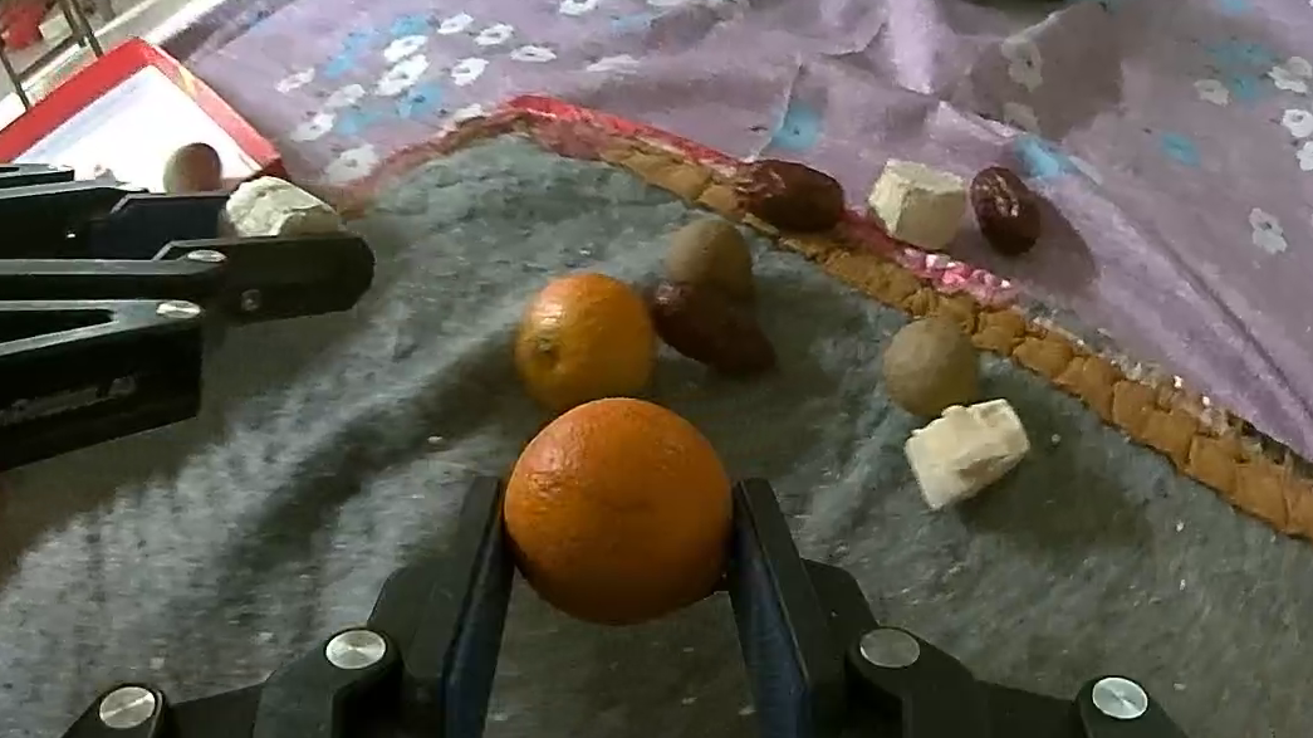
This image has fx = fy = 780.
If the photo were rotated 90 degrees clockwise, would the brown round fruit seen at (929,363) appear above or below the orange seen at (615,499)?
below
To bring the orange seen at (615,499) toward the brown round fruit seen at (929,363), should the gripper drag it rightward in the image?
yes
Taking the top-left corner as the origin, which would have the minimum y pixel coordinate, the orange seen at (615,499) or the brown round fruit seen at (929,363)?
the brown round fruit
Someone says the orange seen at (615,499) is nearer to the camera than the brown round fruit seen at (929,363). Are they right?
yes
